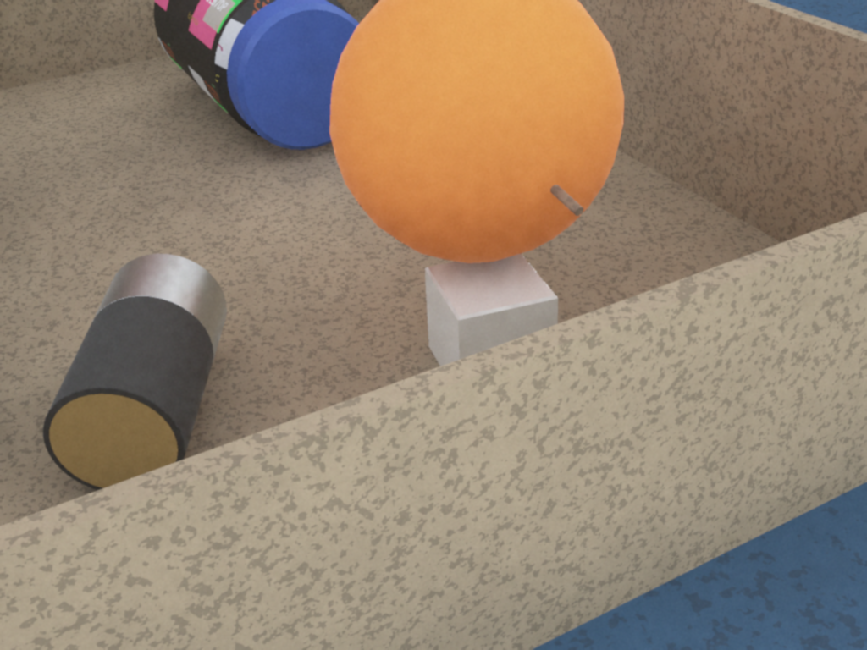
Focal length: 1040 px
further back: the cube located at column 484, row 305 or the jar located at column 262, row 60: The jar.
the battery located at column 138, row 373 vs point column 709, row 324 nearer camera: Point column 709, row 324.
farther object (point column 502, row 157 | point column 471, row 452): Point column 502, row 157.
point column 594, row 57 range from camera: 24.8 centimeters.
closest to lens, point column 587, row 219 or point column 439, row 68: Point column 439, row 68.
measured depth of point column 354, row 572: 17.5 centimeters.
